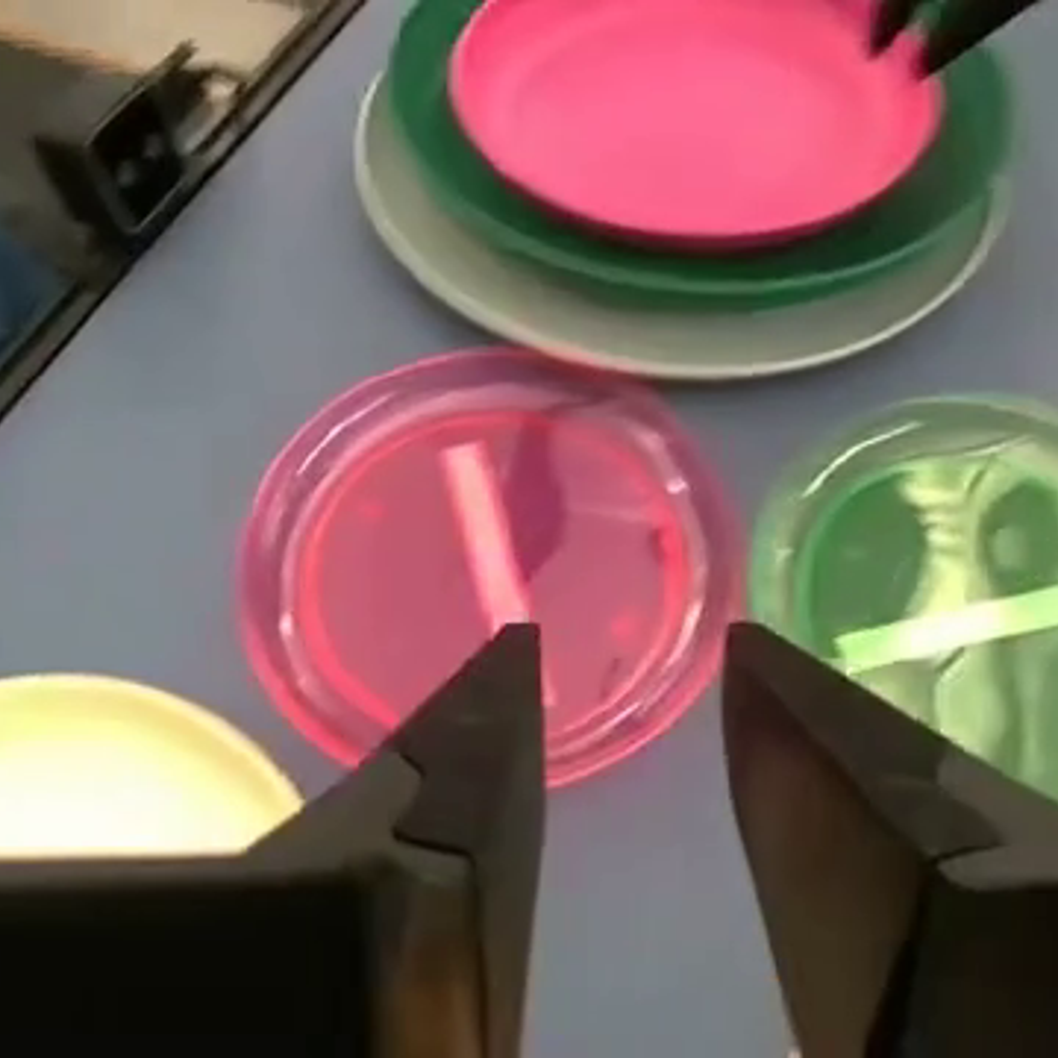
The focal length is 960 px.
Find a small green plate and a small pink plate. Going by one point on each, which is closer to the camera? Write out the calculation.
Small green plate: at (1000, 568), depth ≈ 30.5 cm
Small pink plate: at (700, 121), depth ≈ 40.0 cm
Comparison: 30.5 < 40.0
Closer: small green plate
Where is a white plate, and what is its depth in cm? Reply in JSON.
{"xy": [712, 348], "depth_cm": 34.1}
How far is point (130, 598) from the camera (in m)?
0.310
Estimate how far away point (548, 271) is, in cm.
35.0
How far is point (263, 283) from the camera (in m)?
0.383
